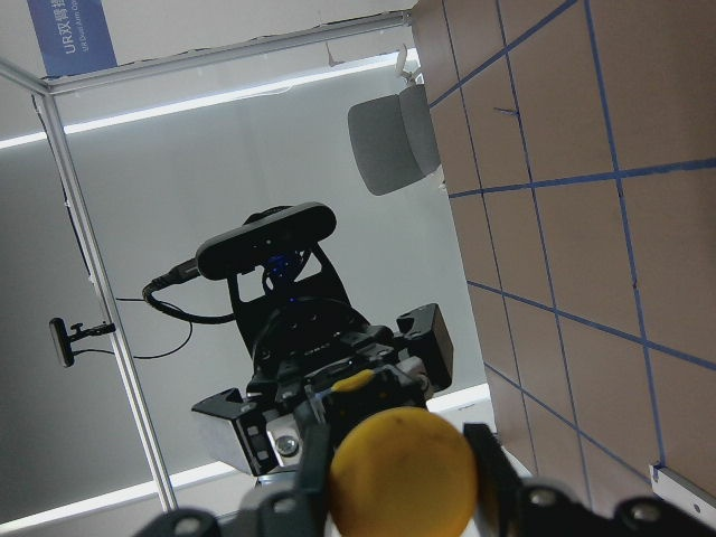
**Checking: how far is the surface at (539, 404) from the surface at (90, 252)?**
111 cm.

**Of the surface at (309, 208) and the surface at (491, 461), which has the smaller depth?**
The surface at (491, 461).

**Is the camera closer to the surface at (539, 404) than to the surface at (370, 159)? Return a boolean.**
True

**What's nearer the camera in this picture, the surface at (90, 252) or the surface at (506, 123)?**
The surface at (506, 123).

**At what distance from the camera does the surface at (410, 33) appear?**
150 cm.

